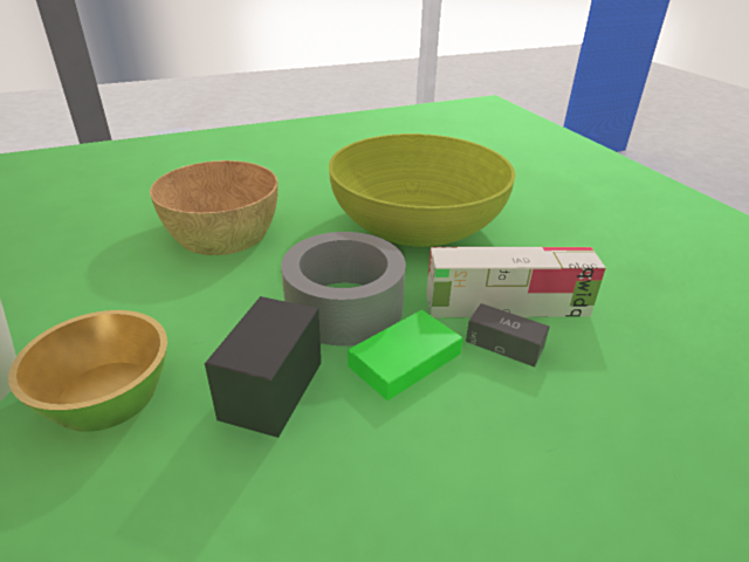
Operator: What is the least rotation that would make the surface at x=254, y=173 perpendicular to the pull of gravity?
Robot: 84 degrees.
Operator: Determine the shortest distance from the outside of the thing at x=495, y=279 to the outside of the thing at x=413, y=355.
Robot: 15 mm.
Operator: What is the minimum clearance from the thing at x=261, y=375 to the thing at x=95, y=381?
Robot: 40 mm.
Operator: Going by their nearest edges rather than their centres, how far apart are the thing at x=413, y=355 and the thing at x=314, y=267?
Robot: 10 mm.
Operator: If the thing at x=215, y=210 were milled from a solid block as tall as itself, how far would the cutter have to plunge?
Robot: 56 mm.
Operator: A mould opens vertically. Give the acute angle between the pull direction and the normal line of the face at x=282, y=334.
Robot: 0 degrees.
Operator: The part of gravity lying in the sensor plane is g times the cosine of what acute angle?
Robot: 35 degrees.
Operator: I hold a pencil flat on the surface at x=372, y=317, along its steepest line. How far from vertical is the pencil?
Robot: 0 degrees.
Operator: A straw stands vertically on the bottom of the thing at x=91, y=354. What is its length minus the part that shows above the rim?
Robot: 37 mm.
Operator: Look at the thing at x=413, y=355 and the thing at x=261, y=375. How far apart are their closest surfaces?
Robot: 21 mm.
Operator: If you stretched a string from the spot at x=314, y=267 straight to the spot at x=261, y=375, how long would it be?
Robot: 173 mm.
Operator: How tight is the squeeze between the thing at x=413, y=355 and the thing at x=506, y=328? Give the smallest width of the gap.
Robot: 14 mm.
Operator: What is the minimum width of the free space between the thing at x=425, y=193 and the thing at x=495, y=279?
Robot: 35 mm.
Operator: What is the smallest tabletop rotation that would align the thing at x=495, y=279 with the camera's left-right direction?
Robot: 2 degrees.
